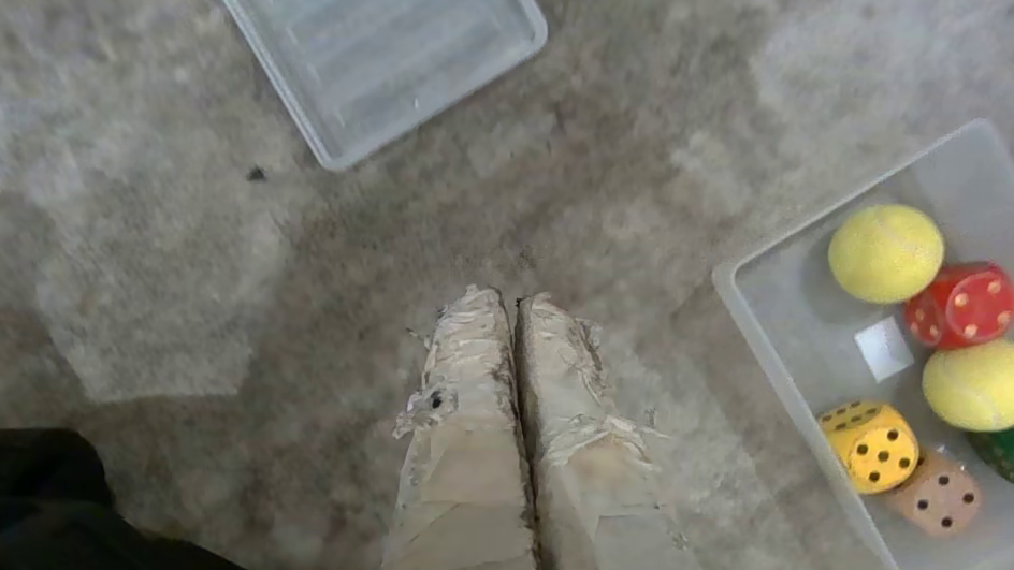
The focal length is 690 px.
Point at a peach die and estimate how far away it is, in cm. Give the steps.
Position in the image: (939, 496)
Opposite edges: (912, 523), (964, 470)
Span in the image = √((964 − 912)² + (523 − 470)²) = 74 px
True span ≈ 4.8 cm
Distance from the camera = focal length × true span / span in the image = 690 × 4.8 / 74 = 44.8 cm
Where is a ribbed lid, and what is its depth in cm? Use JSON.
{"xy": [385, 43], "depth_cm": 47.4}
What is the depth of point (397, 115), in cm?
48.1
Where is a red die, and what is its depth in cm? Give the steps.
Position in the image: (962, 304)
Opposite edges: (952, 264), (965, 345)
Span in the image = √((965 − 952)² + (345 − 264)²) = 82 px
True span ≈ 5.4 cm
Distance from the camera = focal length × true span / span in the image = 690 × 5.4 / 82 = 45.4 cm
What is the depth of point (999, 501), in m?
0.466
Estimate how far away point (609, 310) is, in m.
0.495
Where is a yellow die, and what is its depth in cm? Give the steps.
Position in the image: (871, 446)
Opposite edges: (851, 402), (898, 486)
Span in the image = √((898 − 851)² + (486 − 402)²) = 96 px
True span ≈ 6.1 cm
Distance from the camera = focal length × true span / span in the image = 690 × 6.1 / 96 = 43.8 cm
